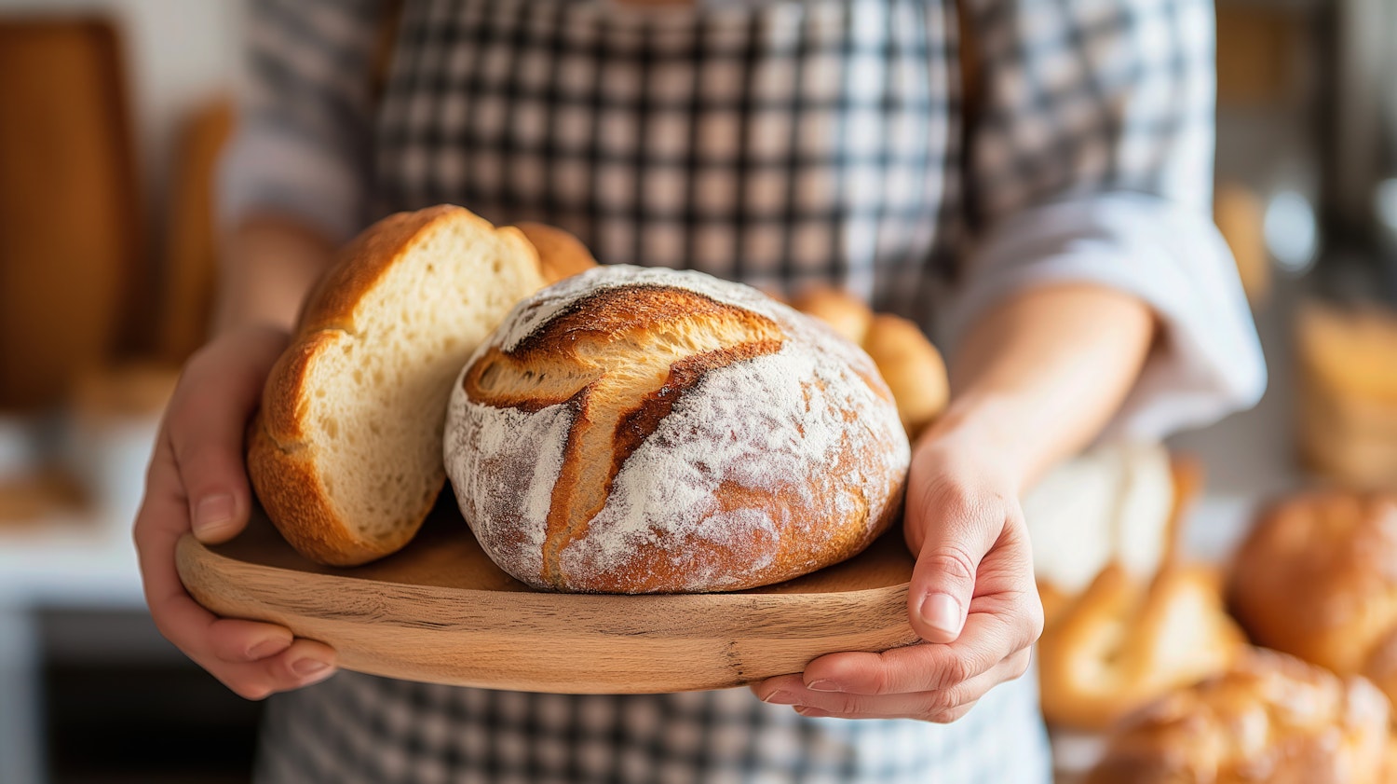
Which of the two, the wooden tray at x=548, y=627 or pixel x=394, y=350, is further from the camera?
Pixel x=394, y=350.
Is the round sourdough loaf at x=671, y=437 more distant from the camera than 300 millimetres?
Yes.
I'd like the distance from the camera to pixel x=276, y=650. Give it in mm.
Roughly 638 millimetres.
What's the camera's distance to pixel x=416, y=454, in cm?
Roughly 71 centimetres.
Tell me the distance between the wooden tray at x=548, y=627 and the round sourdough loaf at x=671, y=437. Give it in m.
Roughly 0.09 metres.
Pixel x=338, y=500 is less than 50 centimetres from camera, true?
No.
